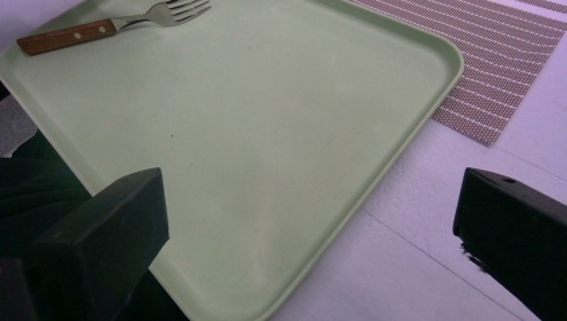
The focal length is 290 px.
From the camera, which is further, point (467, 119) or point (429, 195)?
point (467, 119)

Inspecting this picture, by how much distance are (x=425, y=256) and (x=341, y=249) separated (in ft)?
0.158

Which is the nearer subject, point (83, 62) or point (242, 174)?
point (242, 174)

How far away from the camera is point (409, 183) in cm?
18.9

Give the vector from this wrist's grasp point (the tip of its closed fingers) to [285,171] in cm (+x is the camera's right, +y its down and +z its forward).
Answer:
(-0.7, 0.2, 9.1)

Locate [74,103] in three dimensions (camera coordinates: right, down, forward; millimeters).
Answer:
(-192, -52, 265)

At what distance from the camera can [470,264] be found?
162mm

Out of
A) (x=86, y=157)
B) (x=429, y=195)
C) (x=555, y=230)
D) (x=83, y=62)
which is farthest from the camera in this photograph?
(x=83, y=62)

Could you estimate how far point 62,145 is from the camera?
0.236 meters

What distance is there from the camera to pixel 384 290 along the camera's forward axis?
6.33 inches

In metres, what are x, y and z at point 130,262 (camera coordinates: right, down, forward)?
(-0.038, 0.025, 0.071)

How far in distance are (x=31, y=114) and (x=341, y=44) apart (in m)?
0.281

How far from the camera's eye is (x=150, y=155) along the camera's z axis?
225mm

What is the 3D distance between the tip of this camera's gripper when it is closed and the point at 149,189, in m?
0.056

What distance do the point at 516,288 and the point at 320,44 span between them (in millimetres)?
234

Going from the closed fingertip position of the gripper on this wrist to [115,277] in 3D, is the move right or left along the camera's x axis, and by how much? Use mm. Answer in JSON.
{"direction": "left", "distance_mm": 47}

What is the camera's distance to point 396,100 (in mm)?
220

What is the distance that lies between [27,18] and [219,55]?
10.74 inches

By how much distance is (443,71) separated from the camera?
0.226 metres

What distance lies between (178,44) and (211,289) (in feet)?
0.764

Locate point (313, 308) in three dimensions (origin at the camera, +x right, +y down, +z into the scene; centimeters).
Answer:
(1.7, 8.2, 16.1)

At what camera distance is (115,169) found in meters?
0.222

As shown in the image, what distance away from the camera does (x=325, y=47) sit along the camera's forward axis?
25.7 centimetres

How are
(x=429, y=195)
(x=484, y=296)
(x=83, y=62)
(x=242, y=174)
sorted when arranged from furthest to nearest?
(x=83, y=62) → (x=242, y=174) → (x=429, y=195) → (x=484, y=296)

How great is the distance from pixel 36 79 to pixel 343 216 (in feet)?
1.062

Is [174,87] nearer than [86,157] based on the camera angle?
No

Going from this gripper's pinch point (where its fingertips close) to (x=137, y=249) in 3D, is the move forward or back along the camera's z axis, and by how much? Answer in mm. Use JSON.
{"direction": "back", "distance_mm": 39}
